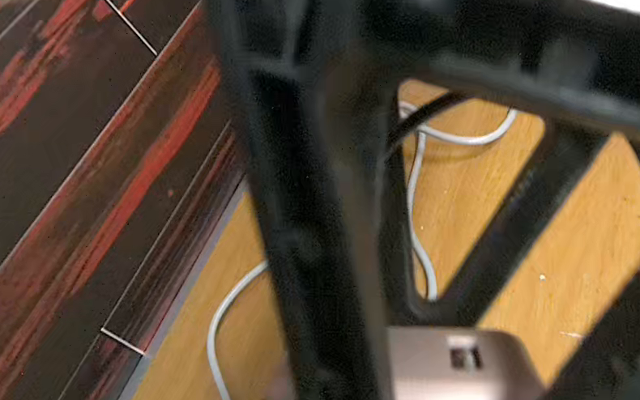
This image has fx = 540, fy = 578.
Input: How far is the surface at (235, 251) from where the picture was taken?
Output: In this image, the depth of the surface at (235, 251) is roughly 57.6 centimetres.
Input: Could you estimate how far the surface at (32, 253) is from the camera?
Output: The depth of the surface at (32, 253) is 49.6 centimetres.
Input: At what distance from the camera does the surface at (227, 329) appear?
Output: The camera sees the surface at (227, 329) at a depth of 52.5 centimetres.
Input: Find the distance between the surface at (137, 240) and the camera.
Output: The camera's distance to the surface at (137, 240) comes out to 56.8 centimetres.
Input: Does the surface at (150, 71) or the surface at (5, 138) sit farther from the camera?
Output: Of the surface at (150, 71) and the surface at (5, 138), the camera is farther from the surface at (150, 71).
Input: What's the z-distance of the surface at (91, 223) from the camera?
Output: From where the picture was taken, the surface at (91, 223) is about 53.2 centimetres away.
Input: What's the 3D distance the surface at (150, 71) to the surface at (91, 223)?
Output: Between the surface at (150, 71) and the surface at (91, 223), the distance is 14.5 centimetres.
